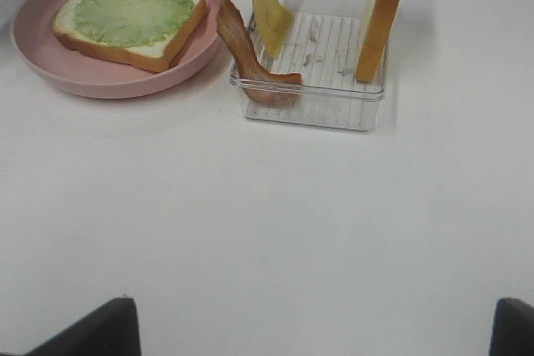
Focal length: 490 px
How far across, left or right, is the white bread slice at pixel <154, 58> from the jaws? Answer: 14.1 centimetres left
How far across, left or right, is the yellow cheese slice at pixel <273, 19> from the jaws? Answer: 3.4 centimetres left
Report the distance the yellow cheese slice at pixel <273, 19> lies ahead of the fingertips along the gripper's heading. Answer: roughly 42.7 centimetres
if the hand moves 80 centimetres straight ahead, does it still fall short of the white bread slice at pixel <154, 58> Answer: nope
